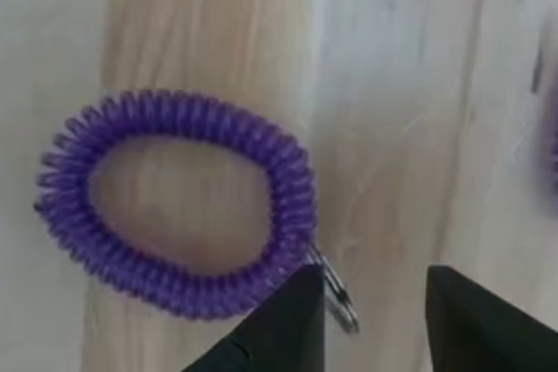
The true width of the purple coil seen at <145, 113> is 2.2 inches.
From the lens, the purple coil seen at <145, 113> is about 4.5 inches away.
